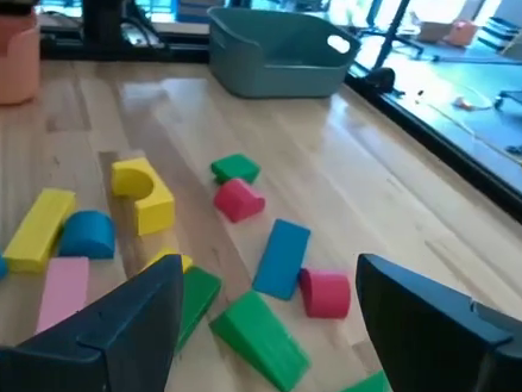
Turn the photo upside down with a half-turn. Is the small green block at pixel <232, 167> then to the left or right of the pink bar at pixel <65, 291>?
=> Left
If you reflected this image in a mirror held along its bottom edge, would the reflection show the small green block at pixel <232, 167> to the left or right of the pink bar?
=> Right
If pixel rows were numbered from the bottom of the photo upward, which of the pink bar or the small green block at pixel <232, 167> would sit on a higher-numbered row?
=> The small green block
